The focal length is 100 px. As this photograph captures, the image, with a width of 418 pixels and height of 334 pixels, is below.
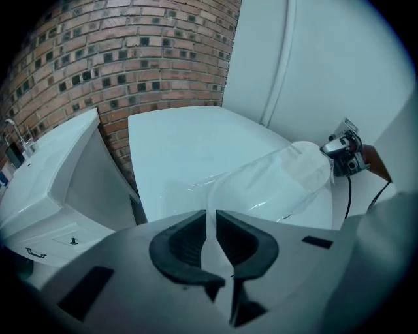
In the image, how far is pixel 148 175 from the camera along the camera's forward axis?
6.47 inches

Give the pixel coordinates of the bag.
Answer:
(275, 180)

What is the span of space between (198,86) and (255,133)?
0.490 m

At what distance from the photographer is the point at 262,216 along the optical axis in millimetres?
140

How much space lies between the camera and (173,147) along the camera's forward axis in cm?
23.7

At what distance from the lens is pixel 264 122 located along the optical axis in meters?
0.527

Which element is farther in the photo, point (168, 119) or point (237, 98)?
point (237, 98)

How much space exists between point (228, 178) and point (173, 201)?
0.104 m

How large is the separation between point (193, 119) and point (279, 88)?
48.9cm

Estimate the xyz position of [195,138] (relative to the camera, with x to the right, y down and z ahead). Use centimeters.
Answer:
(-3.9, -7.3, 28.0)

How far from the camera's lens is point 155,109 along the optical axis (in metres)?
0.491

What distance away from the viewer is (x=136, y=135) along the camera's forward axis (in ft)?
0.852

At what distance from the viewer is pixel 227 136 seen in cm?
31.9

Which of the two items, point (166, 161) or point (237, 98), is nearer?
point (166, 161)

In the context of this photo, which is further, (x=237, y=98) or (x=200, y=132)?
(x=237, y=98)

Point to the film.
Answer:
[211, 228]

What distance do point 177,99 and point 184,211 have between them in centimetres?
63.8

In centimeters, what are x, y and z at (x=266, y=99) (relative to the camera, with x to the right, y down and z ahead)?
(32.9, -37.2, 46.6)

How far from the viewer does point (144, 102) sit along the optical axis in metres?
0.430
